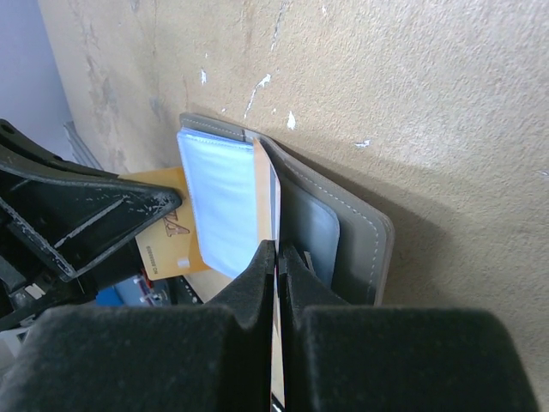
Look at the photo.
How much farther forward along the gripper's axis is the orange-gold card than the fingertips? Answer in centimetres.
5.0

right shift needed to reach the grey card holder at <363, 245>?
yes

What distance separates the grey card holder at <363, 245> from the camera? Answer in centimetres.
11.7

L/R offset to the orange-gold card from the tips? Answer in centimetres.
7.8 left

